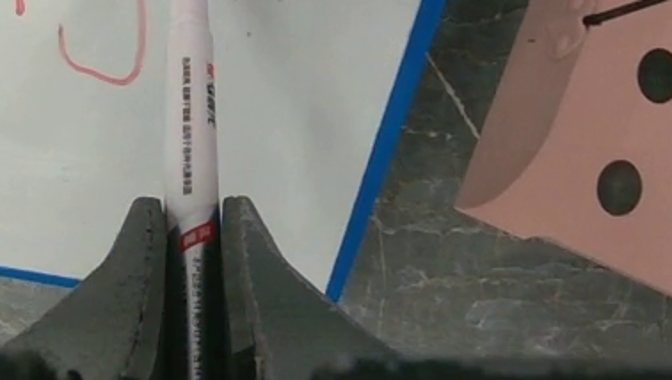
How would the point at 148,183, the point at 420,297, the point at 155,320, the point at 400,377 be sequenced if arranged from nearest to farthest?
the point at 400,377
the point at 155,320
the point at 148,183
the point at 420,297

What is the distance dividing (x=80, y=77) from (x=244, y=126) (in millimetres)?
53

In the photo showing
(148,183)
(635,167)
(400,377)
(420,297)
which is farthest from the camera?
(420,297)

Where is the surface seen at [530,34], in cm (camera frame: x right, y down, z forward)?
(6.2, -5.1, 25.9)

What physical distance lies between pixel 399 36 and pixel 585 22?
58mm

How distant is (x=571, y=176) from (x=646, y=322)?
0.366ft

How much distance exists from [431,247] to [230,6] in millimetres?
171

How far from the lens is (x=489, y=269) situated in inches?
13.66

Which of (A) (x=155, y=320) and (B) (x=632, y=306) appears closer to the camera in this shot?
(A) (x=155, y=320)

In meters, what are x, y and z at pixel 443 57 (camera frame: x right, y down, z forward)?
(0.045, -0.058, 0.344)

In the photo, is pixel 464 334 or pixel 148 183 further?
pixel 464 334

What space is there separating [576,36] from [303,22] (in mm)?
82

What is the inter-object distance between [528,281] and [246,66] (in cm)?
18.3

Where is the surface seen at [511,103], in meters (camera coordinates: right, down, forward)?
(0.054, -0.028, 0.254)

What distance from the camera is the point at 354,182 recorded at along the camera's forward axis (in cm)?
25.6

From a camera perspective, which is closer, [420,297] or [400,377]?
[400,377]

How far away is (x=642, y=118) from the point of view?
28.9 cm

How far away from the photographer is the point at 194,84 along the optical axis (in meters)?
0.148

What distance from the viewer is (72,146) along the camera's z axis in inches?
9.65

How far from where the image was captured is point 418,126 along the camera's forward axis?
342 mm

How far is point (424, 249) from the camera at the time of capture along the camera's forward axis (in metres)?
0.343

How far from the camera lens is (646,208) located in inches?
11.55

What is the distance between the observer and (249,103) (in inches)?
9.10
